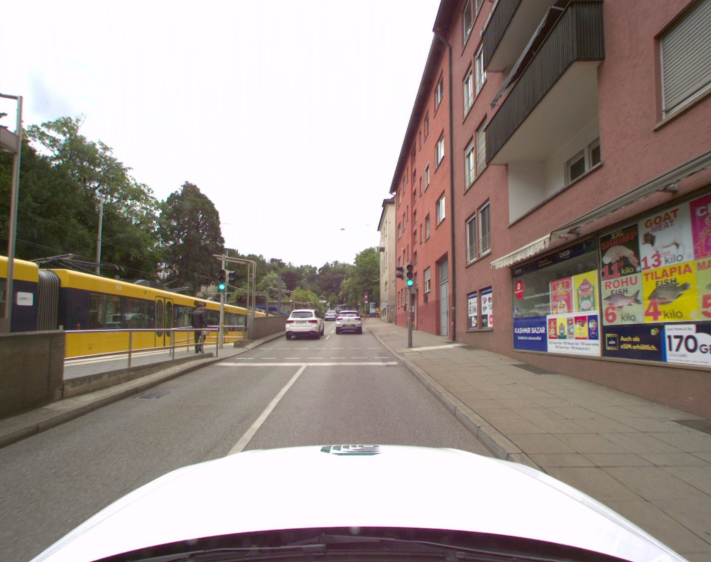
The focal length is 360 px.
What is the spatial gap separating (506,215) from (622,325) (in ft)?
16.7

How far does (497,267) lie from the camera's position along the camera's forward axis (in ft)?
31.7

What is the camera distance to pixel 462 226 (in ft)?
46.1

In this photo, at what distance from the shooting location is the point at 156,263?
53.8m

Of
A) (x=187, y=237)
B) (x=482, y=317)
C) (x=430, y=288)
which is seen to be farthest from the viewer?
(x=187, y=237)

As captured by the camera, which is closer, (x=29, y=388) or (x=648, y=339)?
(x=29, y=388)

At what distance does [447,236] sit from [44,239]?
98.2 feet

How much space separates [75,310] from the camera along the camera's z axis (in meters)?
9.79

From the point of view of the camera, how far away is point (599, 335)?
20.8 feet

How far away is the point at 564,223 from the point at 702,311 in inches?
104

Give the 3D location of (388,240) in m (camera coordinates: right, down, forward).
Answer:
(3.57, -4.20, 39.68)

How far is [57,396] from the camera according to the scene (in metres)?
5.27

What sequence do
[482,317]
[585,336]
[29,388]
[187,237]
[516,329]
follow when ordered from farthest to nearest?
[187,237], [482,317], [516,329], [585,336], [29,388]

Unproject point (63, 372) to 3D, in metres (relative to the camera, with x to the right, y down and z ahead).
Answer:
(-4.57, 1.41, 5.39)

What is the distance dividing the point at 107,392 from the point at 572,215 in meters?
9.24

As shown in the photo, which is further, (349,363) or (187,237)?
(187,237)

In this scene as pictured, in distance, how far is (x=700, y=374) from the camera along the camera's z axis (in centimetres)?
448

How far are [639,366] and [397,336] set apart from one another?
1323 cm

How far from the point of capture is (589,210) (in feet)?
20.2

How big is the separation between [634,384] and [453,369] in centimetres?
319

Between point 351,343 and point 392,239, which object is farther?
point 392,239

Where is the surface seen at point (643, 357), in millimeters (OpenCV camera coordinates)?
(4262, 1130, 5359)

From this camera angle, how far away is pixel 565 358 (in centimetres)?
722
